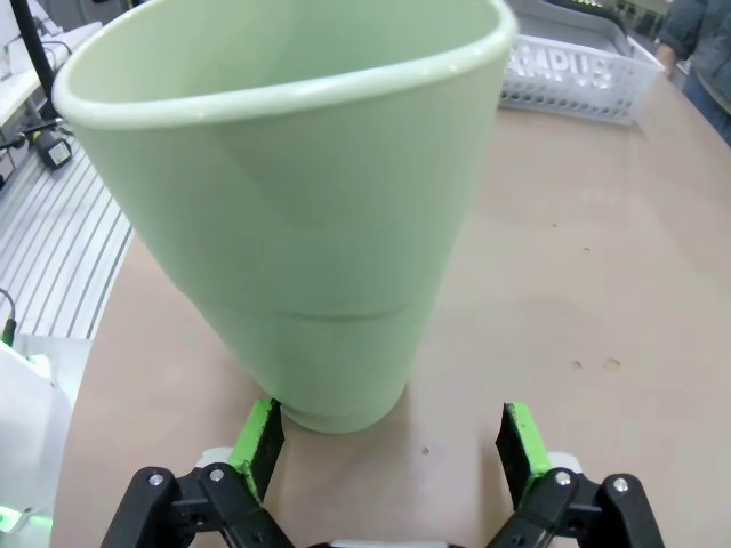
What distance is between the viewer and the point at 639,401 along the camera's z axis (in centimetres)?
17.5

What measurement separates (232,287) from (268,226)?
0.021 m

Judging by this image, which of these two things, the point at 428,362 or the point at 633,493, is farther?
the point at 428,362

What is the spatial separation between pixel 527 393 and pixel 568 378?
0.081 ft

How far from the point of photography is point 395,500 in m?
0.156

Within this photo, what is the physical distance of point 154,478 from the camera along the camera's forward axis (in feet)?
0.306

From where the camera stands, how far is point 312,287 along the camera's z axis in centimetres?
7.6

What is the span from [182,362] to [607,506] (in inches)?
7.64

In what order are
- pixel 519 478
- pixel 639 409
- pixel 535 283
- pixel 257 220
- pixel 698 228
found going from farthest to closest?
pixel 698 228 → pixel 535 283 → pixel 639 409 → pixel 519 478 → pixel 257 220

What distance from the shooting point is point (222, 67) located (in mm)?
99

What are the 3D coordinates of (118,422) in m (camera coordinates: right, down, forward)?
(-0.125, 0.070, 0.175)

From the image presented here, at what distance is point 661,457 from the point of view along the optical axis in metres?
0.156

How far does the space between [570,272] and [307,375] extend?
0.587 ft

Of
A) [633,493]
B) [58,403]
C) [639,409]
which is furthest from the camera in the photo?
[58,403]

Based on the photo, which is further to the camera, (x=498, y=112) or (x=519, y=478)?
(x=498, y=112)

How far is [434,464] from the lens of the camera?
0.165 metres

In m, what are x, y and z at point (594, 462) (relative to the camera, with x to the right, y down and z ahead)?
(0.105, 0.083, 0.159)

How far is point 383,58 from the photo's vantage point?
0.328 ft

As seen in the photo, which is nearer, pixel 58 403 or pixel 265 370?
pixel 265 370

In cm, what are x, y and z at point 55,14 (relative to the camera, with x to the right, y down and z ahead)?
(-248.5, -215.2, 210.3)

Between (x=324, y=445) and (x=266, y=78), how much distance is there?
145mm

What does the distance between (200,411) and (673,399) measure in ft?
0.801

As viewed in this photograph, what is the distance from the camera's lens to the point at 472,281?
0.727 feet
